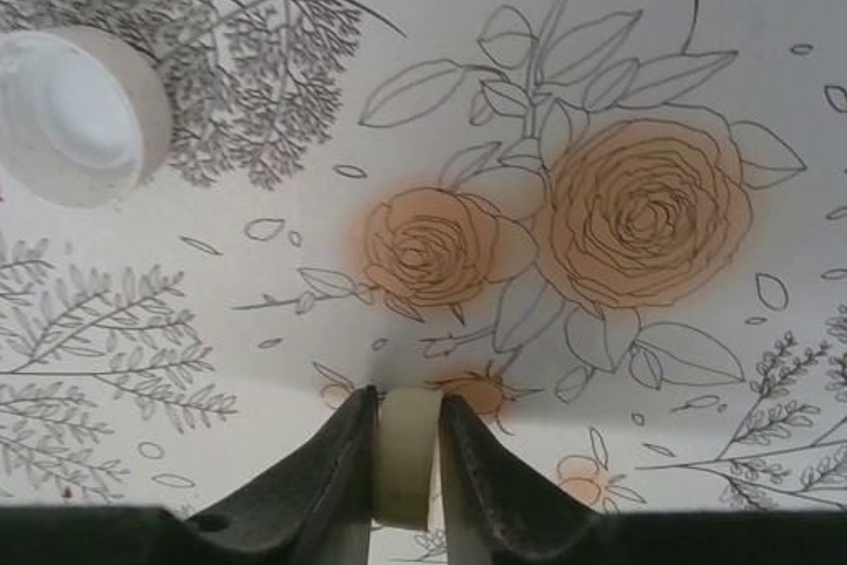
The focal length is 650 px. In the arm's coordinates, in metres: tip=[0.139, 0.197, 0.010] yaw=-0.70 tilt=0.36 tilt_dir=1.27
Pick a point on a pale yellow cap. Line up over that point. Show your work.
Pale yellow cap: pixel (410, 433)
Where the gripper would land: (405, 405)
Error right in the image ≈ 0.004 m
Error up in the image ≈ 0.002 m
Image right, in the arm's axes = (cos(yaw), sin(yaw)) = (cos(-0.70), sin(-0.70)) = (0.765, -0.644)
Image up, in the arm's axes = (-sin(yaw), cos(yaw)) = (0.644, 0.765)
Move = error right × image right + error up × image up = 0.004 × (0.765, -0.644) + 0.002 × (0.644, 0.765) = (0.004, -0.001) m
Goal = tip + move = (0.139, 0.197) + (0.004, -0.001) = (0.143, 0.196) m
Distance to move = √(0.004² + (-0.001)²) = 0.004 m
Lined up to begin with (within 0.02 m)? 0.004 < 0.02, so yes
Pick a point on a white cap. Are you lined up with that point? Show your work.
White cap: pixel (67, 113)
Where the gripper would land: (405, 405)
Error right in the image ≈ -0.064 m
Error up in the image ≈ 0.064 m
Image right, in the arm's axes = (cos(yaw), sin(yaw)) = (cos(-0.70), sin(-0.70)) = (0.765, -0.644)
Image up, in the arm's axes = (-sin(yaw), cos(yaw)) = (0.644, 0.765)
Move = error right × image right + error up × image up = -0.064 × (0.765, -0.644) + 0.064 × (0.644, 0.765) = (-0.008, 0.090) m
Goal = tip + move = (0.139, 0.197) + (-0.008, 0.090) = (0.131, 0.287) m
Distance to move = √((-0.008)² + 0.090²) = 0.090 m
Lined up (within 0.02 m)? 0.090 ≥ 0.02, so no
